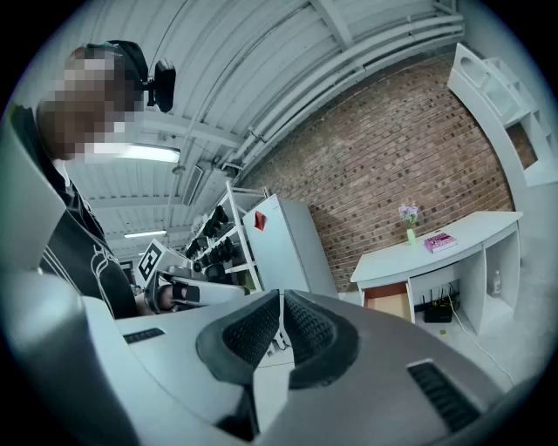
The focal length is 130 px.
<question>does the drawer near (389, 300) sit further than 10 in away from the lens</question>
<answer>Yes</answer>
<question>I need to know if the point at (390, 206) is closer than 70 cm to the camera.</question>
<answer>No</answer>
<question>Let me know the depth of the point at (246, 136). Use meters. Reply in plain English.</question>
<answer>From where the picture was taken, the point at (246, 136) is about 1.923 m away.</answer>
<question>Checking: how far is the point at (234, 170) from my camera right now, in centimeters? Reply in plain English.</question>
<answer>Seen from the camera, the point at (234, 170) lies at a depth of 219.4 cm.</answer>
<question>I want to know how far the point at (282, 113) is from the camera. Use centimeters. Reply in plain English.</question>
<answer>From the lens, the point at (282, 113) is about 143.6 cm away.</answer>
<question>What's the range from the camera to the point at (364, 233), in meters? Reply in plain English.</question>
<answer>The estimated depth of the point at (364, 233) from the camera is 1.229 m.</answer>
